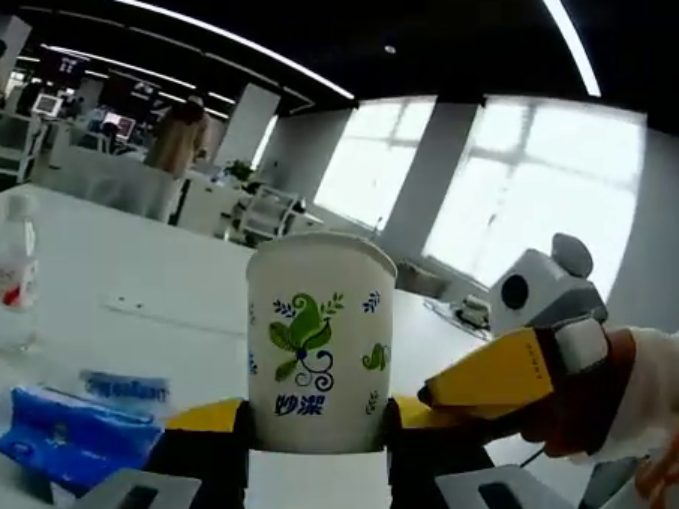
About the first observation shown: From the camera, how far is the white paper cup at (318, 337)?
~0.1 m.
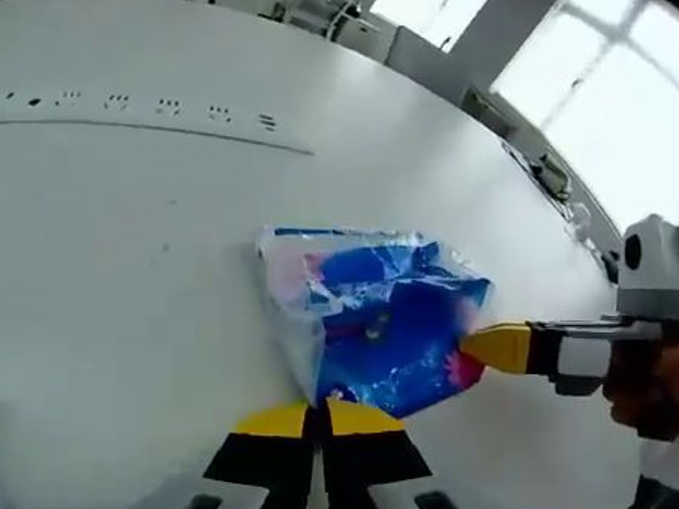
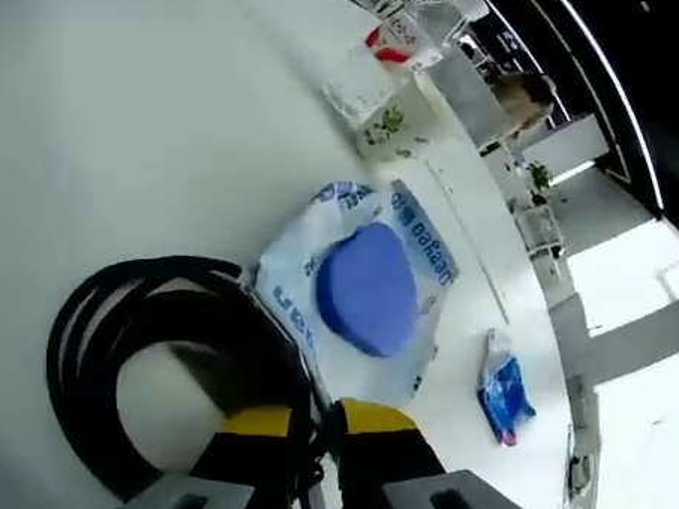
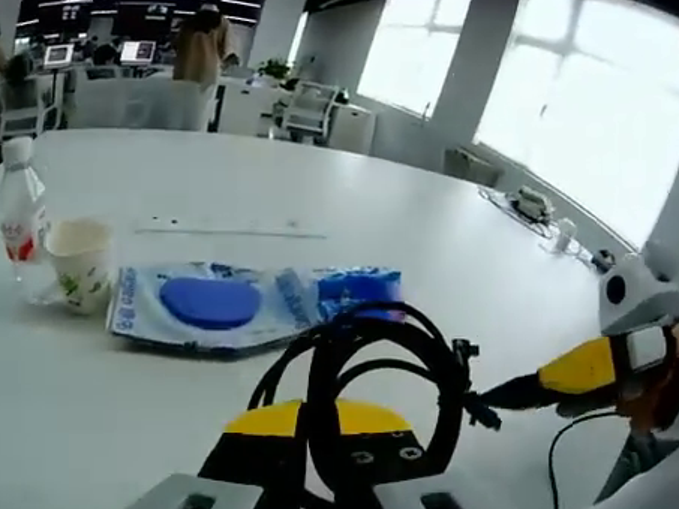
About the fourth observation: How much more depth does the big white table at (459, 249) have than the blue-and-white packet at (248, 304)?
~0.4 m.
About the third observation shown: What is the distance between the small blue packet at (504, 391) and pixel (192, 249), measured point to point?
~0.4 m.
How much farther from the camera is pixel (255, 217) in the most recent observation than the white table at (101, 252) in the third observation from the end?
0.4 m.
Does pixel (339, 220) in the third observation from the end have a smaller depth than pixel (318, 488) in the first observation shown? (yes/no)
Yes.
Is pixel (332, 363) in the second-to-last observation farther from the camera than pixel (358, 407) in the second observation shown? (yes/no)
Yes.
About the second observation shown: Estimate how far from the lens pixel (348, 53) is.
~0.7 m.
